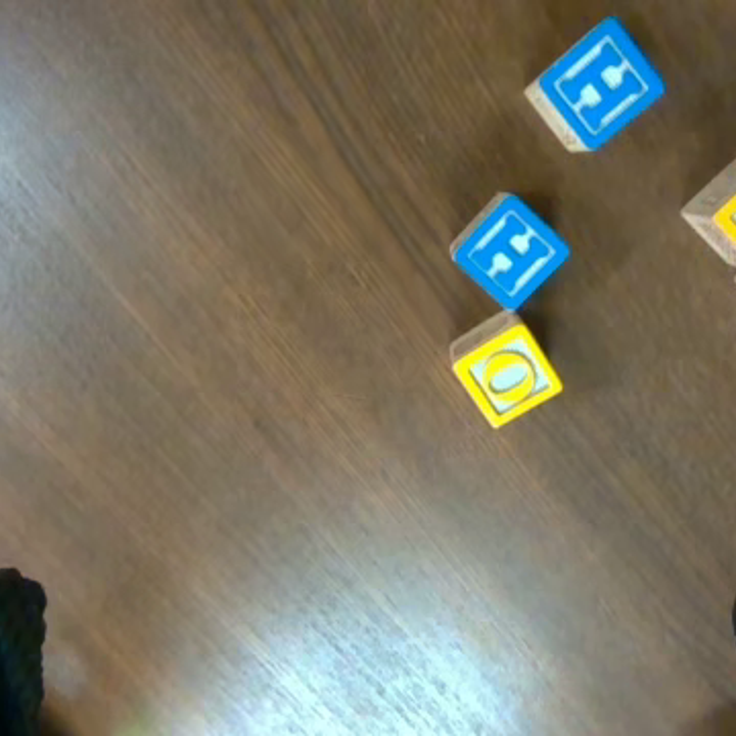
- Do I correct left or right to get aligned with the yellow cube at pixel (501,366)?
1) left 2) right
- 2
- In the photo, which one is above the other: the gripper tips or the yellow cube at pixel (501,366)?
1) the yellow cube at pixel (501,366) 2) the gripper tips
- 1
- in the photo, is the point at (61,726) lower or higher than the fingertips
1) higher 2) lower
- 2
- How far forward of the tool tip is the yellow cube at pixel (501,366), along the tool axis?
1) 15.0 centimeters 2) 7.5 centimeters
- 1
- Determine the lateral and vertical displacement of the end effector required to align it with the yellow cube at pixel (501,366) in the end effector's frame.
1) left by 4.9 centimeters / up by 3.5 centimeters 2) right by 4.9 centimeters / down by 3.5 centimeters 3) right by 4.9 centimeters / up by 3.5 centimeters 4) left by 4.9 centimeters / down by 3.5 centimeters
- 2
